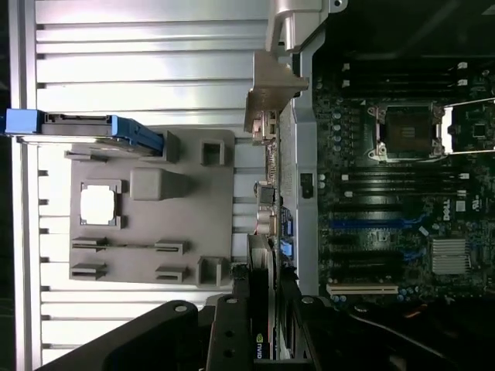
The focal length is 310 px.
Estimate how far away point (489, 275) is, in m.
0.385
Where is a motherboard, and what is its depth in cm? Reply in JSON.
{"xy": [406, 127], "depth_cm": 38.3}
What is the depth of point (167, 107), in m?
0.411
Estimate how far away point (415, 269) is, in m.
0.386
